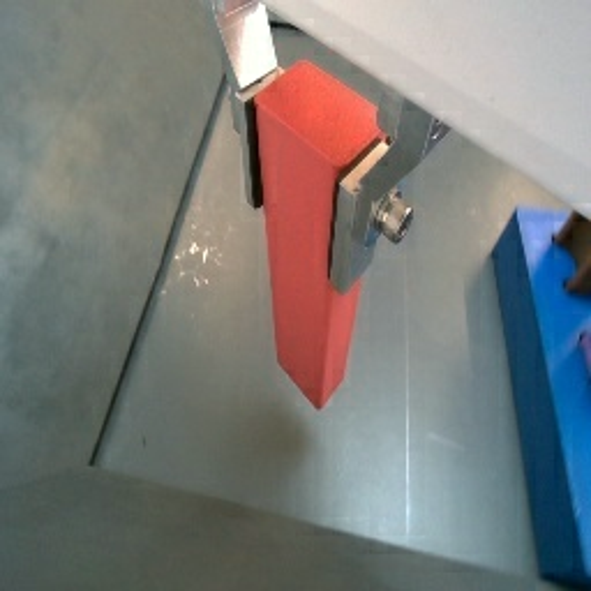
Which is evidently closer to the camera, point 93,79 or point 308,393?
point 308,393

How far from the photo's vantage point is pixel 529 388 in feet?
0.948

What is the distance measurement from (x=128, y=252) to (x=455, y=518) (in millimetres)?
330

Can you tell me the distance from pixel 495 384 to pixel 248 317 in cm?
22.8

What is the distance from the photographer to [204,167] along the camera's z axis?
1.426 feet

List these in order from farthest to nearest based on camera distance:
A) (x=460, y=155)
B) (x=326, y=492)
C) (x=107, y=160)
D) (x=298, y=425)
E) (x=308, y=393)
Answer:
1. (x=460, y=155)
2. (x=107, y=160)
3. (x=298, y=425)
4. (x=326, y=492)
5. (x=308, y=393)

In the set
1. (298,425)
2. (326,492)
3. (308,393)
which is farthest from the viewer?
(298,425)

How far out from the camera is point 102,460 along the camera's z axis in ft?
0.960

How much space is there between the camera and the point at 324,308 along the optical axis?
0.161 metres

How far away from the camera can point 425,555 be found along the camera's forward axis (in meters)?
0.258

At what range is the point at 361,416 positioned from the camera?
306 mm

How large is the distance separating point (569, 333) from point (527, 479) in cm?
9.2

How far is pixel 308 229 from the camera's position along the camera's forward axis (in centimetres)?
13.9

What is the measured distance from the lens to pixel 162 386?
31.8cm

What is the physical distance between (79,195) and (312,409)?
0.826 ft

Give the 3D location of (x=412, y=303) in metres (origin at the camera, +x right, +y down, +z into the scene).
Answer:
(0.121, 0.006, 0.353)

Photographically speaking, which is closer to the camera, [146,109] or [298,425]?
[298,425]

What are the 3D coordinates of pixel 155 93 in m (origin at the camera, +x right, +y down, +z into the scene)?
(-0.151, -0.172, 0.405)

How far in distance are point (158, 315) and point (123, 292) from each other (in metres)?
0.035

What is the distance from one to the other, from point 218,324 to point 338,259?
231mm

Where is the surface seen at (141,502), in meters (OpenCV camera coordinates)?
(-0.105, 0.111, 0.255)

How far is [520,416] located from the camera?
0.298 metres
